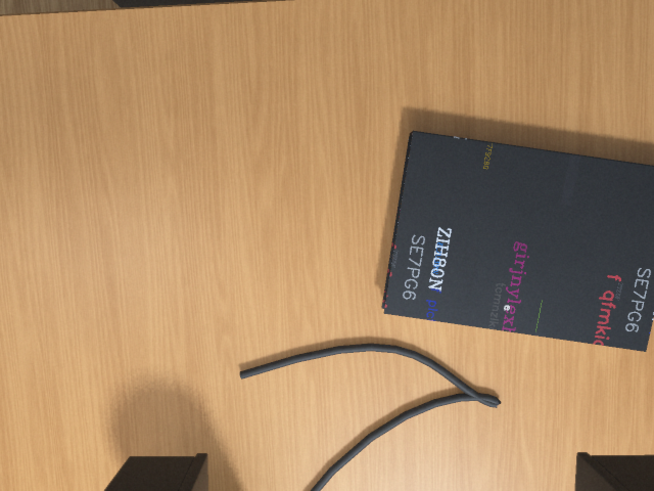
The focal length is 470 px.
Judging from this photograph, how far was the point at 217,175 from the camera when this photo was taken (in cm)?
33.9

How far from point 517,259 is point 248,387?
0.710 feet

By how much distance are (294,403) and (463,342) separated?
0.134 metres

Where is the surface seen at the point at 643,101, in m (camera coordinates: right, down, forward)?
(0.221, -0.100, 0.329)

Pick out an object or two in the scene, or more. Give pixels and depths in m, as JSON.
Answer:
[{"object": "book", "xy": [524, 241], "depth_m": 0.324}]

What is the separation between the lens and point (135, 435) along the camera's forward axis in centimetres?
36.0

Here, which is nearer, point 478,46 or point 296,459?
point 478,46

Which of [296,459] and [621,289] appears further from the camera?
[296,459]

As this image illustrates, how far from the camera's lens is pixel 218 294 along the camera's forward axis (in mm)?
348

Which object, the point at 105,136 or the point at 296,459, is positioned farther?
the point at 296,459

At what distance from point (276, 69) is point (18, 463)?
0.358m

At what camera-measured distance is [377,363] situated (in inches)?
13.83

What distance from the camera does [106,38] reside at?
331mm

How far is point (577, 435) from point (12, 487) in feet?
1.433

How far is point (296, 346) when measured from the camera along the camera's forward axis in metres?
0.351

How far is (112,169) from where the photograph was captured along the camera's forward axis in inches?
13.38

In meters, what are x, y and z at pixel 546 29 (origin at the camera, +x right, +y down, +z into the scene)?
(0.152, -0.149, 0.325)

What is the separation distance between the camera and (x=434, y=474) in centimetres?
36.0
